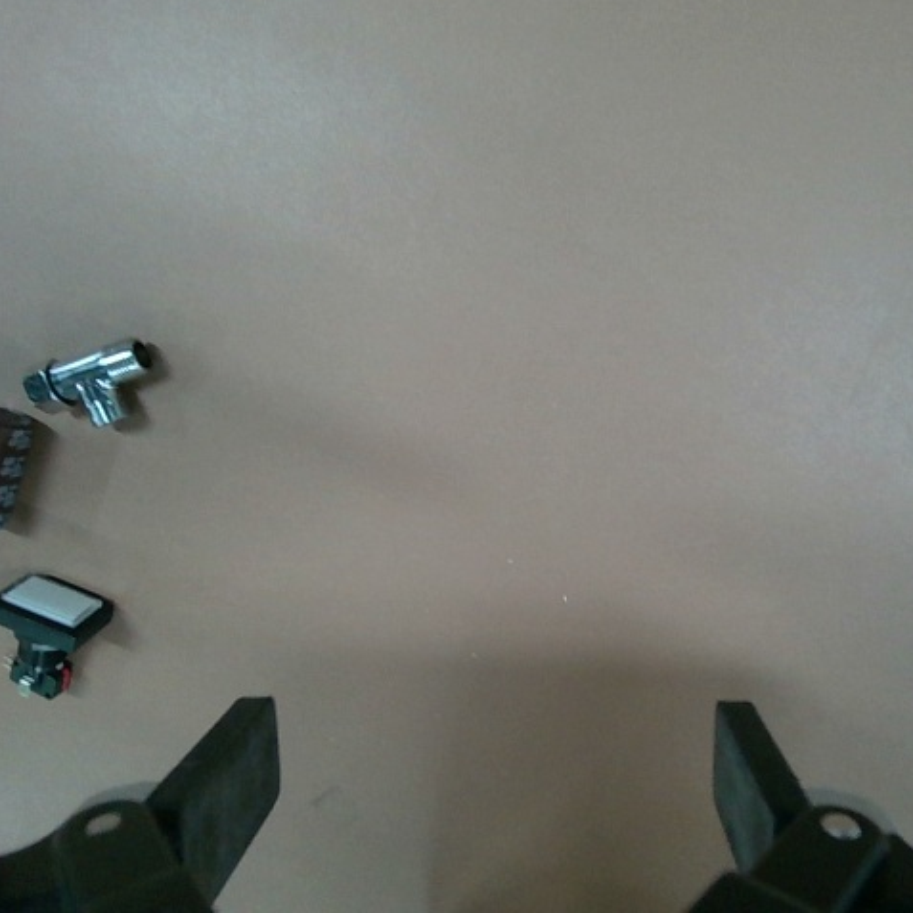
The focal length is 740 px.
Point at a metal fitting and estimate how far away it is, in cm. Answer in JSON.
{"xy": [90, 378], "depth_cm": 36.5}
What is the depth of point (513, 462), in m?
0.385
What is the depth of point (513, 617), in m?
0.400
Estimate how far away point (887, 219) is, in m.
0.357
